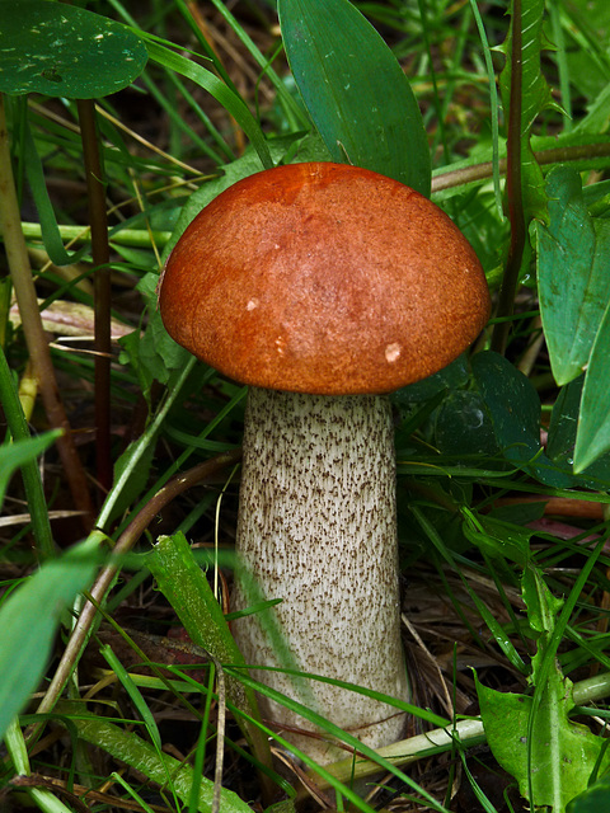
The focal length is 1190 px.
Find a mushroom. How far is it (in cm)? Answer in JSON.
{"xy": [322, 412], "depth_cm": 27.0}
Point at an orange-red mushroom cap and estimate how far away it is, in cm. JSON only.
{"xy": [324, 282], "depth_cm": 24.0}
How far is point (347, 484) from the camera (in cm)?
27.6
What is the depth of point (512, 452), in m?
0.289
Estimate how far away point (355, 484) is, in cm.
27.7
